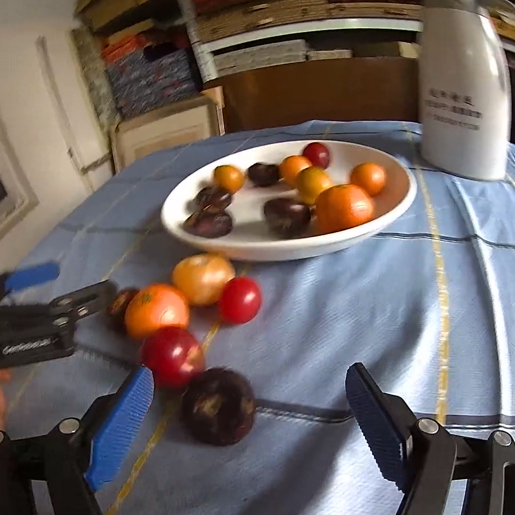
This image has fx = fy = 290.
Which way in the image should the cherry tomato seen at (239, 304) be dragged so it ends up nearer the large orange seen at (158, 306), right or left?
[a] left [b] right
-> a
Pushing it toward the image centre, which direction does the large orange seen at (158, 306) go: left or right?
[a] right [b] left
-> a
